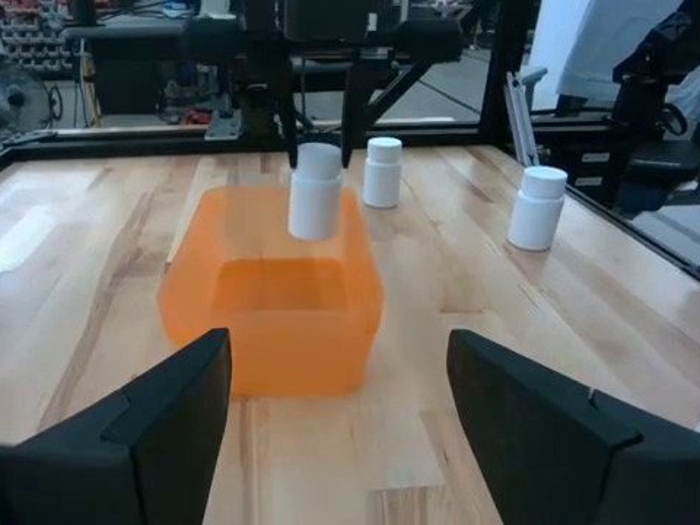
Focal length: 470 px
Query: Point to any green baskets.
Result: I can't tell, because I don't see any green baskets.
